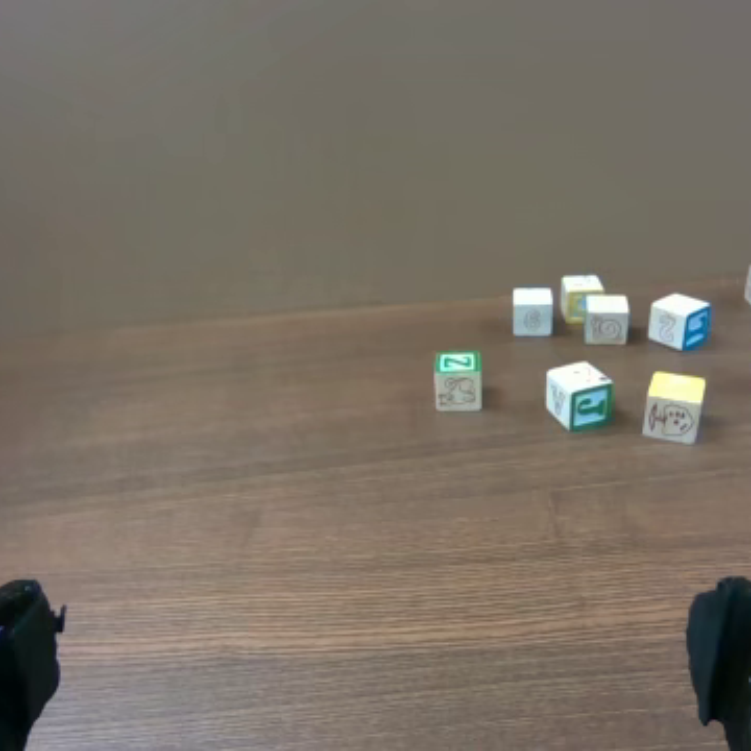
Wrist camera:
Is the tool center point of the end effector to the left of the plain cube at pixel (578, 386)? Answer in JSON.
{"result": true}

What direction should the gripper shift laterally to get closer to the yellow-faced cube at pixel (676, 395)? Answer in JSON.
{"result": "right"}

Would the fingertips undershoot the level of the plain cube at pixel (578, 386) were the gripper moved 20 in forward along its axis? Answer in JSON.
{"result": false}

